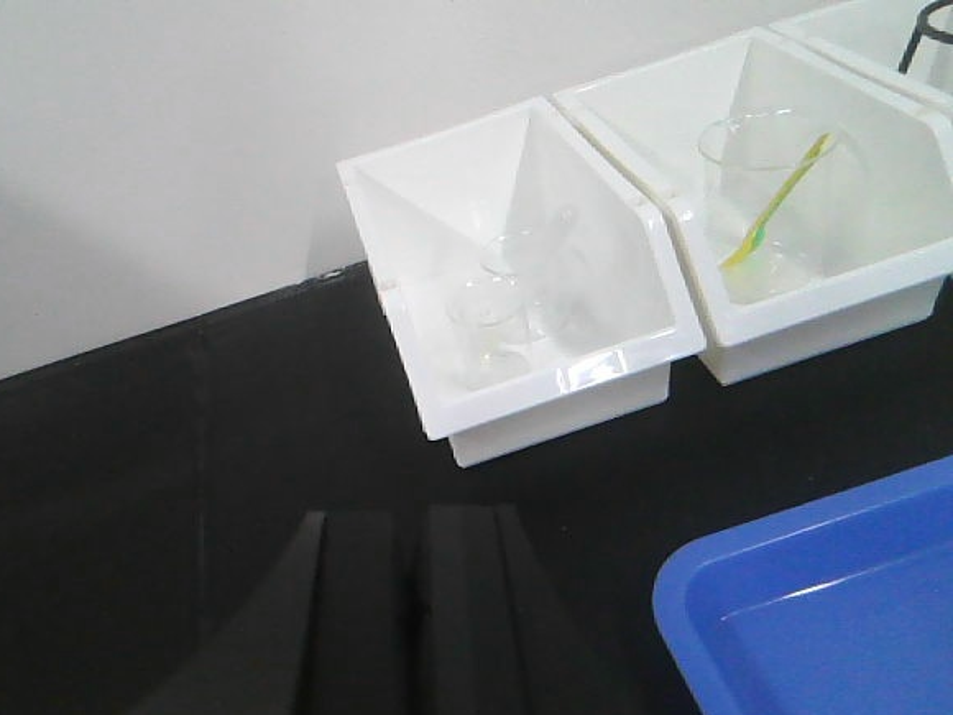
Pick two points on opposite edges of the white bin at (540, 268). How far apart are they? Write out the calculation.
Real size ≈ 15.4 cm
Opposite edges: (388, 319), (664, 227)
Apparent size = √((664 − 388)² + (319 − 227)²) = 291 px
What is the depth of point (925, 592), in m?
0.35
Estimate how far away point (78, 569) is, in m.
0.50
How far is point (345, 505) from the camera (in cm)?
48.7
